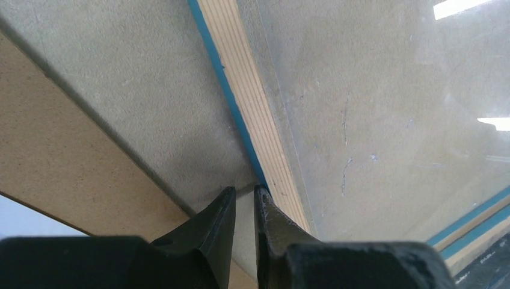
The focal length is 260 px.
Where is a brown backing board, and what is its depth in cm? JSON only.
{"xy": [70, 174], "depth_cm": 11.3}
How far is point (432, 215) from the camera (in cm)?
23.8
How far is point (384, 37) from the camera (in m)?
0.153
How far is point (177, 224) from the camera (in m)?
0.141
